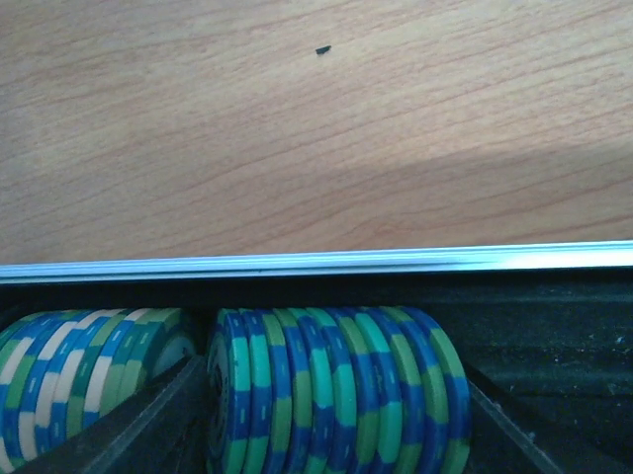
how far away is the spot at pixel column 334, row 49 from the camera in this shot
No need to be exact. Answer in a sentence.
Answer: The spot at pixel column 334, row 49 is at a depth of 118 millimeters.
Depth of the spot at pixel column 537, row 21 from the viewer? No need to be exact. Answer in a sentence.
Answer: Along the camera's viewing axis, the spot at pixel column 537, row 21 is 109 millimeters out.
How far back is the spot at pixel column 502, row 197 relative to the spot at pixel column 539, row 447, as seen by the camera? No need to be exact. Answer in a sentence.
Answer: Depth-wise, the spot at pixel column 502, row 197 exceeds the spot at pixel column 539, row 447 by 53 millimeters.
Say the depth of the spot at pixel column 45, row 236. No need to be exact. Answer in a sentence.
Answer: The depth of the spot at pixel column 45, row 236 is 130 millimeters.
Give me the range from the camera to the spot at pixel column 44, row 218. No need to be exact. Answer in a sentence.
Answer: The camera sees the spot at pixel column 44, row 218 at a depth of 130 millimeters.
